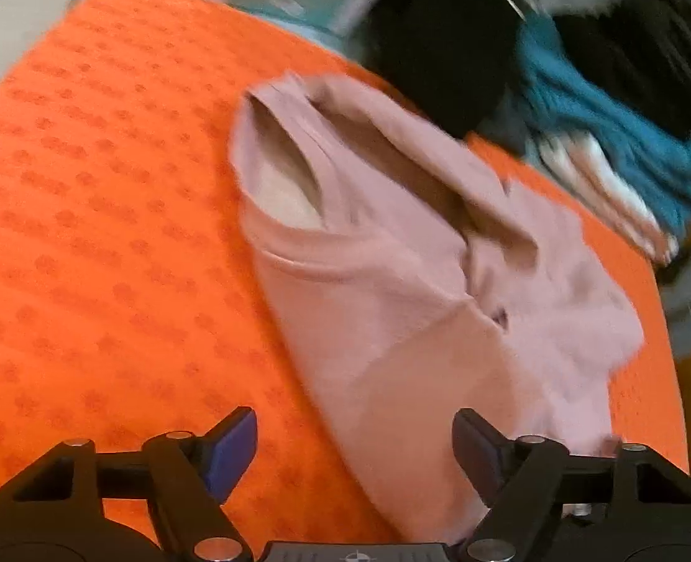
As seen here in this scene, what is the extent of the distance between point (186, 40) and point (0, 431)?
11.98 inches

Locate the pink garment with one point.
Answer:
(414, 270)

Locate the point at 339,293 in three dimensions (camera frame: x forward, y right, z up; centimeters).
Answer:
(23.2, -0.3, -0.6)

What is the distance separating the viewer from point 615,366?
0.358 m

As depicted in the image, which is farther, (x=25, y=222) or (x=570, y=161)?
(x=570, y=161)

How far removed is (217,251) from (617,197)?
517 millimetres

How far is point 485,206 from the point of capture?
1.088 ft

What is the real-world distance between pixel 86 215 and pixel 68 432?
115 millimetres

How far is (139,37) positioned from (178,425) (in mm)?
282

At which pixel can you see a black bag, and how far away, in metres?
[445,27], 0.399 metres

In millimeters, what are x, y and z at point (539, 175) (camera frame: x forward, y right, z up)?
(517, 232, 130)

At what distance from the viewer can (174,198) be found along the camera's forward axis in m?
0.258

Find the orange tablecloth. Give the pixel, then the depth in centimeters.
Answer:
(53, 245), 20.7 centimeters

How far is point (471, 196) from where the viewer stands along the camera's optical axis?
0.328m

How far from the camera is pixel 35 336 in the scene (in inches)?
7.26

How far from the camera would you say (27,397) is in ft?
0.560

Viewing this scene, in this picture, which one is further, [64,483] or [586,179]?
[586,179]

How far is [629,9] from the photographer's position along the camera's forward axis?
1.475ft

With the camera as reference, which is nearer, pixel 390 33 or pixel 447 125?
pixel 390 33

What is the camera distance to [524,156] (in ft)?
1.620
